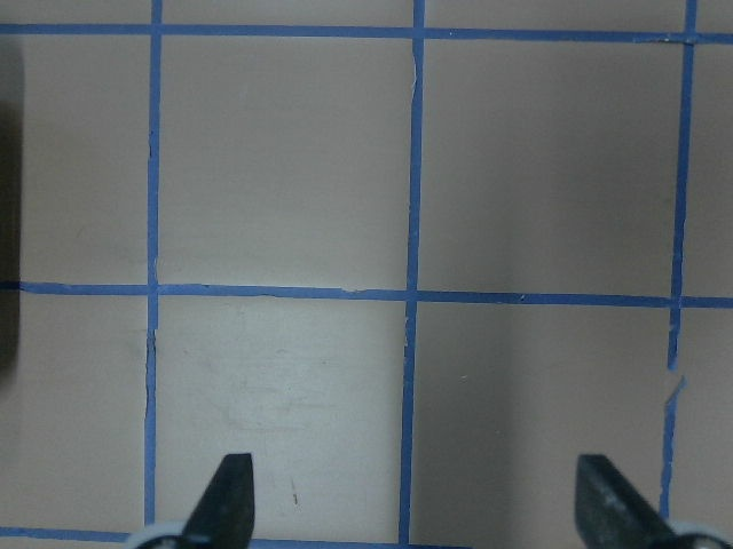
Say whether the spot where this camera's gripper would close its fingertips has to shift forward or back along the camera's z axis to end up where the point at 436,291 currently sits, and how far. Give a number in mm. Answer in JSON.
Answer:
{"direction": "forward", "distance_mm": 327}

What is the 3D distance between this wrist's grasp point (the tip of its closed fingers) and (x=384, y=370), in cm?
33.1

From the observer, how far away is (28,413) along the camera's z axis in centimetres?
49.7

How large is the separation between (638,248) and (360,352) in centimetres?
27.1

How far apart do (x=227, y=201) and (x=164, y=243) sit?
0.07 meters

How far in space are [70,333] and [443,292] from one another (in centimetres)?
34.9

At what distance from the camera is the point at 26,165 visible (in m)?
0.49

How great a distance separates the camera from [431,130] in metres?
0.48

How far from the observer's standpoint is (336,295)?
0.49 meters

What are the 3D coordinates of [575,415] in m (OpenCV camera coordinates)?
(0.190, 0.128, 0.489)

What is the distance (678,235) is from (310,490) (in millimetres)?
411

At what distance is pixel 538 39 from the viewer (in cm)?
47.7

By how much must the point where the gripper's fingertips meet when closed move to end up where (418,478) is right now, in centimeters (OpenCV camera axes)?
(3.3, 13.0, 33.3)

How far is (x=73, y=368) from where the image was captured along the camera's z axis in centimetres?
49.5

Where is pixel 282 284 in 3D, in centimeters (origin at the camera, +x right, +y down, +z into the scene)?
(-8.0, 0.7, 48.9)

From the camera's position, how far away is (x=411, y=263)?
1.597ft

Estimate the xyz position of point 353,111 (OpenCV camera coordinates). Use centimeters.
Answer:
(-1.5, -15.0, 48.3)

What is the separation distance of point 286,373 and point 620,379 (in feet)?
1.01

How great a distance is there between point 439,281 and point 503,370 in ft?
0.33

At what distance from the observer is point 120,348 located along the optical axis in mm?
493

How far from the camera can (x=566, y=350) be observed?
48.7 centimetres

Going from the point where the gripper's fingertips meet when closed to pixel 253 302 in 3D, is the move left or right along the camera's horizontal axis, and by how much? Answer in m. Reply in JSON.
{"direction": "left", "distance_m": 0.119}
